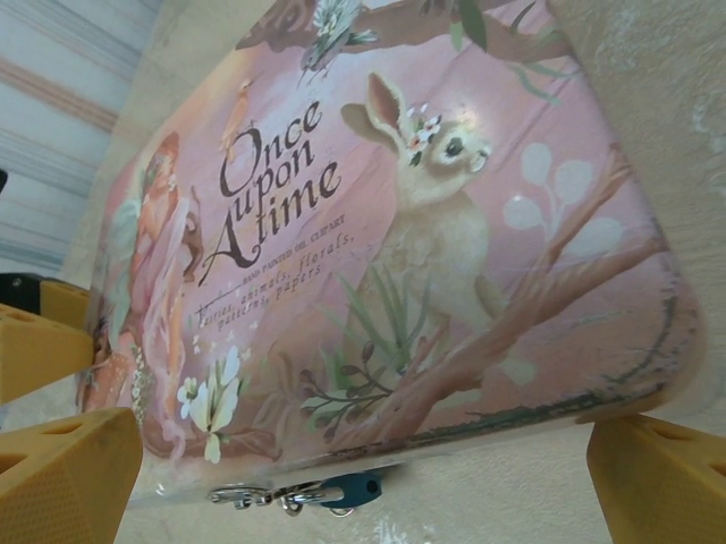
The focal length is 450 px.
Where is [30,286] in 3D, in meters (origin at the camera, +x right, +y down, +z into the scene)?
(-0.196, 0.010, 0.263)

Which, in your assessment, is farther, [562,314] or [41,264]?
[41,264]

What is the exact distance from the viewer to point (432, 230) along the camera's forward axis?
96 mm

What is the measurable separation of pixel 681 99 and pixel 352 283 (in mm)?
133

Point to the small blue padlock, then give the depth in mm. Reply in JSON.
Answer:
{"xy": [361, 490], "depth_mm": 167}

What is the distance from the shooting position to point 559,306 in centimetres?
7.4

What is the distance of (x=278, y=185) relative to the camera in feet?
0.472

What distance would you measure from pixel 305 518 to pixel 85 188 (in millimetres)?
649

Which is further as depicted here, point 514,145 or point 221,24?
point 221,24

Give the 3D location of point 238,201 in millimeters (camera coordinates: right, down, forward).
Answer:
(-43, -24, 159)

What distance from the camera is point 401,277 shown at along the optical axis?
99 mm

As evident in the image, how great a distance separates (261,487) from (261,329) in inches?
1.66

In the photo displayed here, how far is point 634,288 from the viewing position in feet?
0.221

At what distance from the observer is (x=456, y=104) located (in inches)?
4.01

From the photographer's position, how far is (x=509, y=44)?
96mm

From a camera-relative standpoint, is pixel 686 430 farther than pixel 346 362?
No

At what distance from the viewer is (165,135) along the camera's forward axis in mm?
226
